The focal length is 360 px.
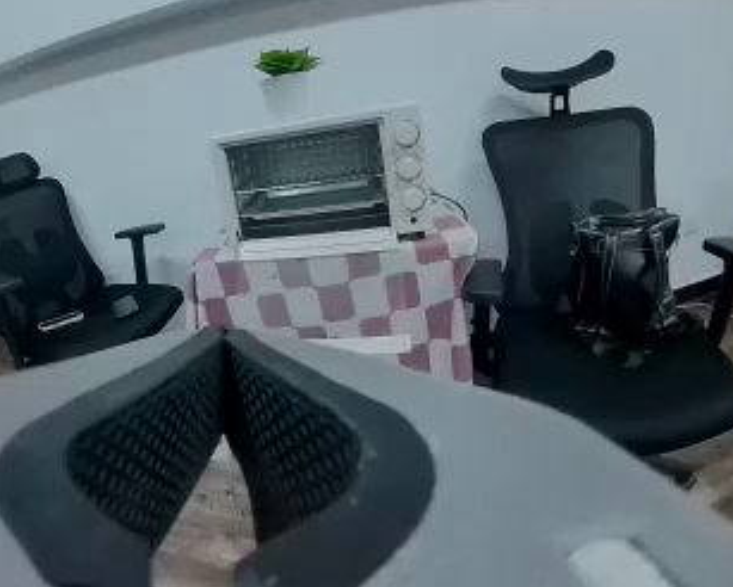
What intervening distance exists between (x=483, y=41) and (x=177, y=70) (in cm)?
112.4

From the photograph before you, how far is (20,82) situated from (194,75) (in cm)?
97.5

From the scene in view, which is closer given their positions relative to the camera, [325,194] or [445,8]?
[325,194]

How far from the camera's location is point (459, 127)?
1202mm

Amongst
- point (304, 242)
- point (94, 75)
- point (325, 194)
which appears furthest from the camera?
point (94, 75)

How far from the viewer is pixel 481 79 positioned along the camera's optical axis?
1138 mm

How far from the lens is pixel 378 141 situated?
0.678m

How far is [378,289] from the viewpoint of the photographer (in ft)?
2.551

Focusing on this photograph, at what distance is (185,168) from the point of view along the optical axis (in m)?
1.186

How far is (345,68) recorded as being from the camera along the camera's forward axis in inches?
42.56

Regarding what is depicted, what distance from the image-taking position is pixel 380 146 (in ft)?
2.190

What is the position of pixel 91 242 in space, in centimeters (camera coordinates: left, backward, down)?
(119.8, -130.4, -15.2)

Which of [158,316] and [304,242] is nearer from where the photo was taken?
[304,242]

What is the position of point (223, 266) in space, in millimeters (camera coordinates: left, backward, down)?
(298, -740, -47)

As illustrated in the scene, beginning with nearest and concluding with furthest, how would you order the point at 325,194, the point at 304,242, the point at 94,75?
the point at 304,242 < the point at 325,194 < the point at 94,75

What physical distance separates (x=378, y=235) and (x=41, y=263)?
1.247 metres

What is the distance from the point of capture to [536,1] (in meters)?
1.036

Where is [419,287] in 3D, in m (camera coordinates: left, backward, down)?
(-0.105, -0.781, -0.011)

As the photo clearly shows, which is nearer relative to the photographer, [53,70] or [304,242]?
[304,242]

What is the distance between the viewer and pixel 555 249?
1.045m

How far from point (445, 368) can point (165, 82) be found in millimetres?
1293

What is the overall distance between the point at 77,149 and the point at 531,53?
185.4 centimetres

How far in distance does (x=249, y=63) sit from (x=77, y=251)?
41.25 inches
